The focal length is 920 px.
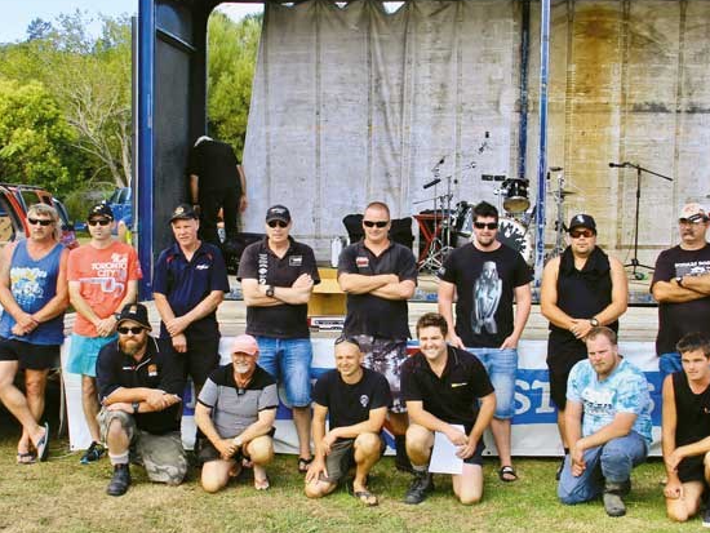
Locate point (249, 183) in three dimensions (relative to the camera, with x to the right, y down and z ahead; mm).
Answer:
(-1264, -990, 11064)

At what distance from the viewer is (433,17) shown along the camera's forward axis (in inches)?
431

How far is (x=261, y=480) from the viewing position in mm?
5340

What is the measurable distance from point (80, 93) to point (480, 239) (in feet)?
106

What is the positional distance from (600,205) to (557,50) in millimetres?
1885

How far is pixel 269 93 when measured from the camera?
36.1 feet

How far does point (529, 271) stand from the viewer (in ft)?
18.4

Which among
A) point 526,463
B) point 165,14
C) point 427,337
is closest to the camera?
point 427,337

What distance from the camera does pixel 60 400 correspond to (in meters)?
6.97

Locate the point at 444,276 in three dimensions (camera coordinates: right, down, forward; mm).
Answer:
(543, 64, 5636)

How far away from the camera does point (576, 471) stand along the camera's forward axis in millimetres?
5112

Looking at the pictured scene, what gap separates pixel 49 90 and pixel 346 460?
3319 cm

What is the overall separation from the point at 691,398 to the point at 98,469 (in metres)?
3.51

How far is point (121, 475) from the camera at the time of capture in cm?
526

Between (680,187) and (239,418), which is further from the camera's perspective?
(680,187)

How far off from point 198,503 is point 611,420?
2.31 metres

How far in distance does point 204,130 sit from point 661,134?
17.4 ft

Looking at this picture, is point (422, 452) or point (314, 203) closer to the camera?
point (422, 452)

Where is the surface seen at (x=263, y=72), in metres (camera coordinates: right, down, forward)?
(-1.08, -2.29, 10.97)

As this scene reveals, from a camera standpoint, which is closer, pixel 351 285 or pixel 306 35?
pixel 351 285

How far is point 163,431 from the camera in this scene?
18.0 feet

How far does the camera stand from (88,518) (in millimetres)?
4737

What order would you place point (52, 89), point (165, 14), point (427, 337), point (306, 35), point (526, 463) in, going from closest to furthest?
point (427, 337), point (526, 463), point (165, 14), point (306, 35), point (52, 89)
